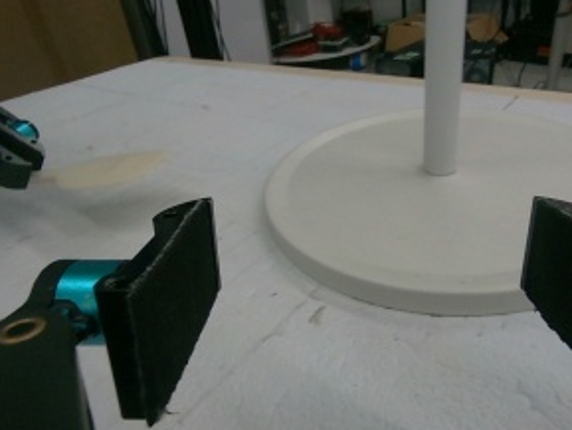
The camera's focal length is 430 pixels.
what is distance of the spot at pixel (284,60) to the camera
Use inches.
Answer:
110.3 in.
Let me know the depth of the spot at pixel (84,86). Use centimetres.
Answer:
64.2 cm.
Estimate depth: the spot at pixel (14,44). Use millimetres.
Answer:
1627 mm.
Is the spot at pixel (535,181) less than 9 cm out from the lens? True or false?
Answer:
False.
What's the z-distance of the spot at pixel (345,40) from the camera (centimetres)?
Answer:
276.2 cm.
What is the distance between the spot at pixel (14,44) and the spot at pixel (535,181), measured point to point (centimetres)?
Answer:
188.5 cm.
